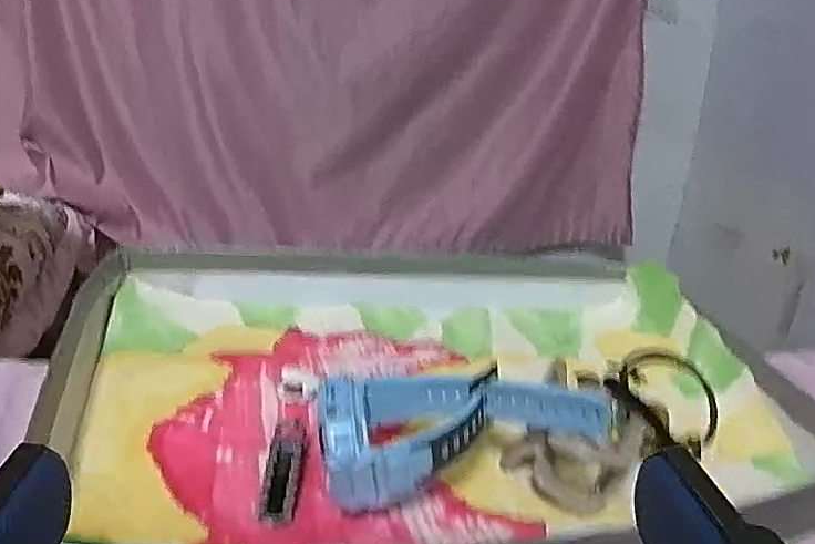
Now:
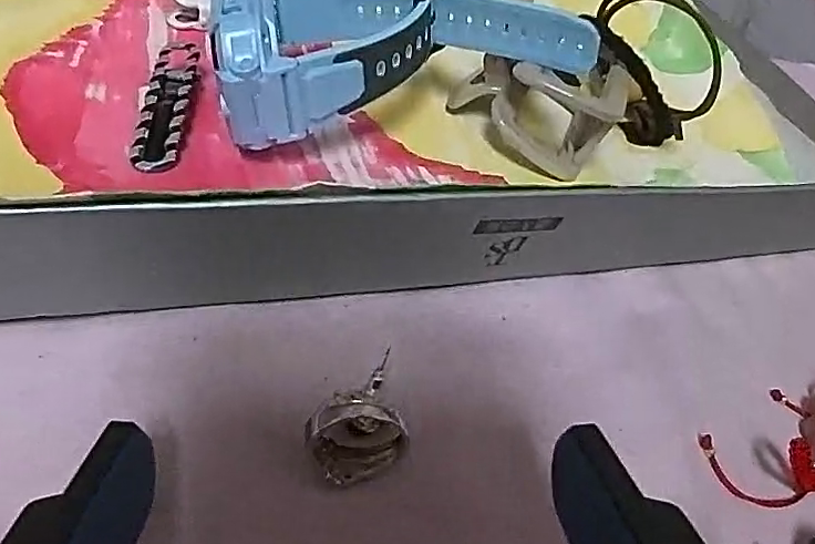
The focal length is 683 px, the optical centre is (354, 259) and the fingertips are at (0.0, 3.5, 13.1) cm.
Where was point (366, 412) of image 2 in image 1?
out of view
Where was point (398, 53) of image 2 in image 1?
[458, 436]
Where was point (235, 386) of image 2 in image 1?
out of view
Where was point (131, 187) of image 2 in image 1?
out of view
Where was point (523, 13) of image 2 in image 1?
[552, 395]
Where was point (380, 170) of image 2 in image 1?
[447, 523]
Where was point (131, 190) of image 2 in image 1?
out of view
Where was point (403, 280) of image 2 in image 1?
out of view
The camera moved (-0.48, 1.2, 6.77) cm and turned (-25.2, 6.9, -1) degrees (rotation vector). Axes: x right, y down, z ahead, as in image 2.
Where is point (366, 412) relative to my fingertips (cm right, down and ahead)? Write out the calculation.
Match in image 1: out of view, so can't triangulate
Depth ~ 14.2 cm
Right of the camera = (x - centre x) * depth / focal length = (366 - 354) * 14.2 / 683 = 0.2 cm
Down from the camera = (y - centre y) * depth / focal length = (412 - 259) * 14.2 / 683 = 3.2 cm
From the fingertips = (right, down, depth) - fingertips = (0.2, 3.2, 14.2) - (0.0, 3.5, 13.1) = (0.2, -0.3, 1.1) cm
Would the fingertips close on that exact spot? maybe
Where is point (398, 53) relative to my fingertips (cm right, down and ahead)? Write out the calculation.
Match in image 1: (458, 436)
Lens distortion: too large to triangulate
Depth ~ 17.9 cm
Right of the camera ~ 1.2 cm
Down from the camera ~ -5.6 cm
From the fingertips = (right, down, depth) - fingertips = (1.2, -5.6, 17.9) - (0.0, 3.5, 13.1) = (1.2, -9.1, 4.8) cm
Would the fingertips close on that exact spot? no
